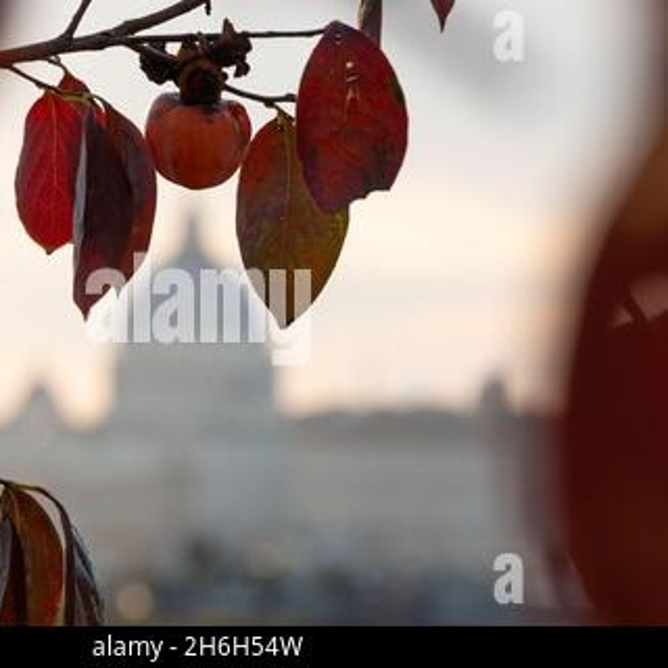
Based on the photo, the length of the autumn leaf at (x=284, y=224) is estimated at 0.1 m.
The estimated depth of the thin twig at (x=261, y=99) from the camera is 1.4 m.
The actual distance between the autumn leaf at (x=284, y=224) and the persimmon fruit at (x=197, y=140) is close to 0.1 m.
